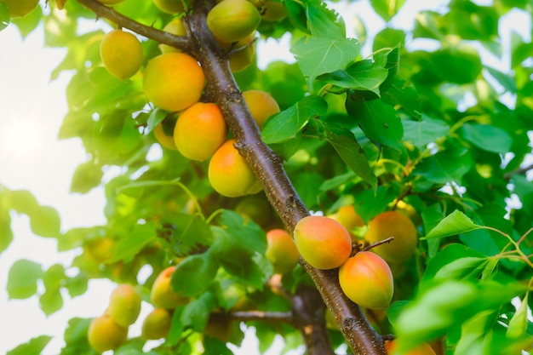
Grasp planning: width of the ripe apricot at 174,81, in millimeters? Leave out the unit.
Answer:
47
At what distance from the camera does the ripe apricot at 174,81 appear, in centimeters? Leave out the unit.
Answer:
68.8
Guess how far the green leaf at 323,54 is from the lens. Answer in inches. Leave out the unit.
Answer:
23.9
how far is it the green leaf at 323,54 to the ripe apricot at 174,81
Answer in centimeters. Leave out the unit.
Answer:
14.2
